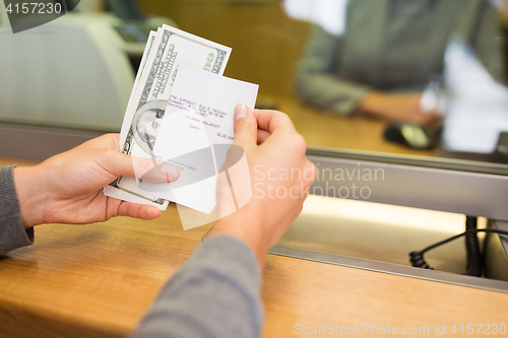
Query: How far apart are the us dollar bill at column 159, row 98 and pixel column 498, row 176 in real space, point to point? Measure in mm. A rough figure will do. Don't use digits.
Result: three hundred thirty-eight millimetres
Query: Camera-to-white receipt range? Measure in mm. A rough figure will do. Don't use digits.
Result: three hundred forty-three millimetres
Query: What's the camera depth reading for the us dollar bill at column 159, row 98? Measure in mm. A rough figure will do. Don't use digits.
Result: three hundred fifty-one millimetres
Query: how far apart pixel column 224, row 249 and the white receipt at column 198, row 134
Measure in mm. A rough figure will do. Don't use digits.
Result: one hundred thirty-two millimetres
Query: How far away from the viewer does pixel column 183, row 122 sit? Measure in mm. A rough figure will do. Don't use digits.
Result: three hundred forty-five millimetres
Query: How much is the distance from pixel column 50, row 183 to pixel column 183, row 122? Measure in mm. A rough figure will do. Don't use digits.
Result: one hundred nineteen millimetres
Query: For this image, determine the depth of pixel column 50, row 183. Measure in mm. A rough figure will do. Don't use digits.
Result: three hundred thirty-two millimetres
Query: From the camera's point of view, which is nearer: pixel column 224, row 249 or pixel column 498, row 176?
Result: pixel column 224, row 249
